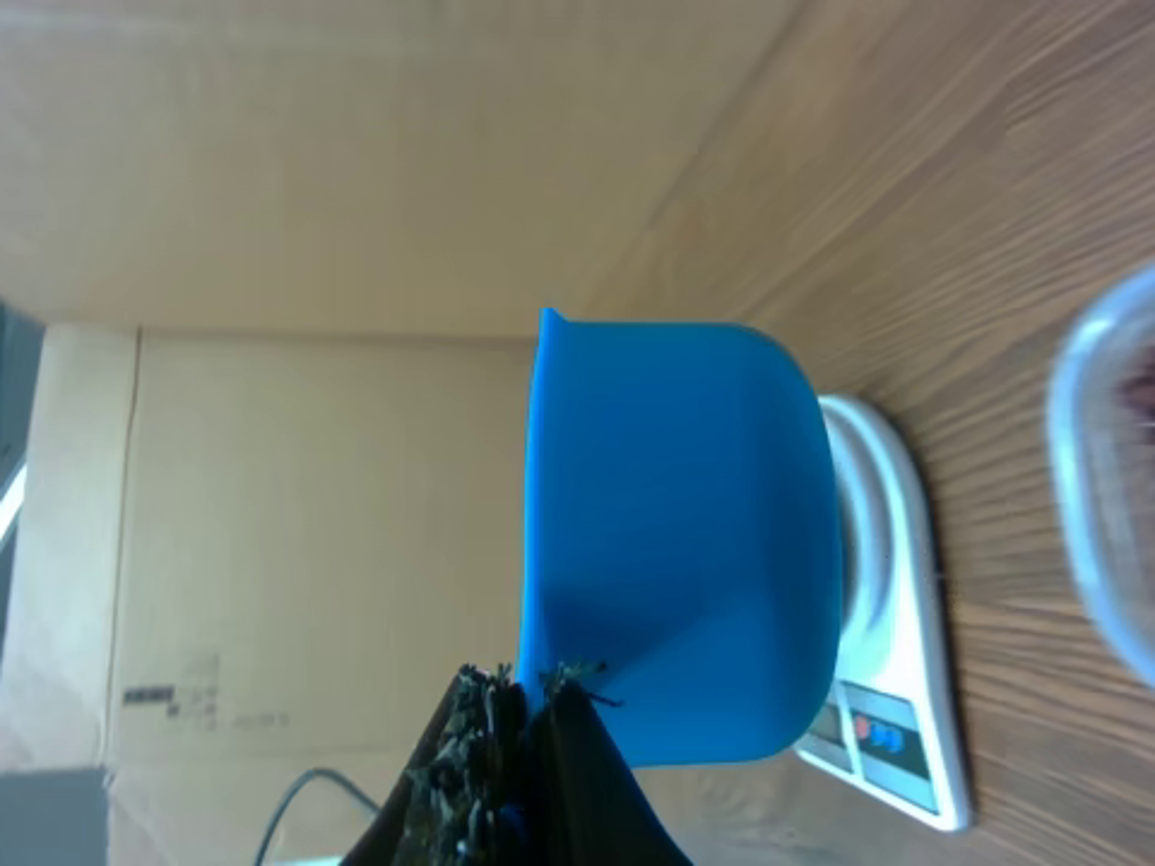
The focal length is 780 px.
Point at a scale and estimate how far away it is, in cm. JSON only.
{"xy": [884, 737], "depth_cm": 40.6}
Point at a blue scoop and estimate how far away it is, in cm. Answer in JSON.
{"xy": [679, 525], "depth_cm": 10.2}
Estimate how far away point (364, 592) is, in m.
1.14
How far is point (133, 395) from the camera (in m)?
1.07
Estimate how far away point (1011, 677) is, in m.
0.34
